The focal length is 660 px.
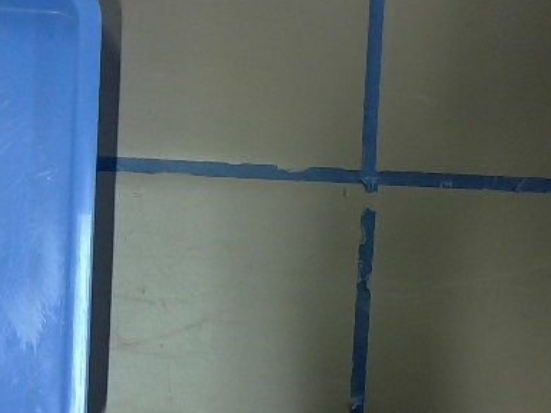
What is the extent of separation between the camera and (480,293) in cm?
45.9

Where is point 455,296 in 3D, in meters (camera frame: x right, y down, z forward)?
(0.125, 0.063, 0.459)

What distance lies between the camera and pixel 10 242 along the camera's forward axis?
451 mm

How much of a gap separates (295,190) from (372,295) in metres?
0.090

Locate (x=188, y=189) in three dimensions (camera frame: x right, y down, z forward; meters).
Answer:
(-0.059, -0.012, 0.453)

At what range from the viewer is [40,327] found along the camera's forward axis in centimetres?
45.3

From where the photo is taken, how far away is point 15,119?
0.448 meters

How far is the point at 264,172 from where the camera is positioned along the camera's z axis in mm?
453

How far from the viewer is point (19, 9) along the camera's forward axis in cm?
44.2

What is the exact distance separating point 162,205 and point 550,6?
295 mm

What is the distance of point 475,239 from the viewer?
457 millimetres

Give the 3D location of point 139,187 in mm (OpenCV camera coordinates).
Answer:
(-93, -13, 452)

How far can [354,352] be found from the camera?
45.9 cm

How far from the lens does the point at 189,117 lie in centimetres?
45.1

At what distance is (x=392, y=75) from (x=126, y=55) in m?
0.180

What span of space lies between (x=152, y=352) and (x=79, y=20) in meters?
0.224

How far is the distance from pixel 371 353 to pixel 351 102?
17.4cm

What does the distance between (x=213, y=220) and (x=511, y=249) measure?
20.6cm
